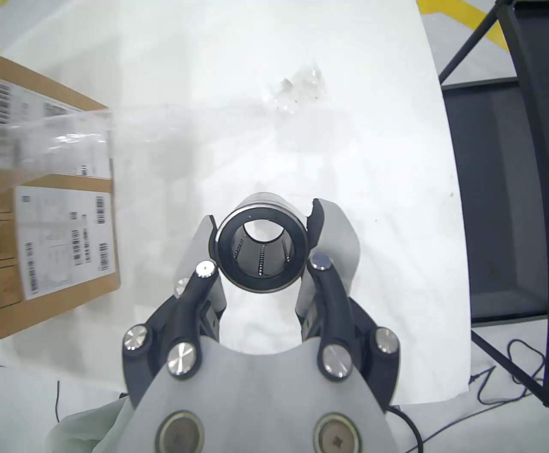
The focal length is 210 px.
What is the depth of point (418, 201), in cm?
18.5
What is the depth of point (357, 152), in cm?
19.6
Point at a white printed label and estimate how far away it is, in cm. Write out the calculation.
Position in the image: (65, 243)
Edge pixels: (62, 189), (68, 287)
Size in the image = √((68 - 62)² + (287 - 189)²) = 98 px
Actual size ≈ 10.1 cm
Distance from the camera = focal length · actual size / size in the image = 210 · 10.1 / 98 = 21.6 cm
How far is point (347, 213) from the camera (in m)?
0.201
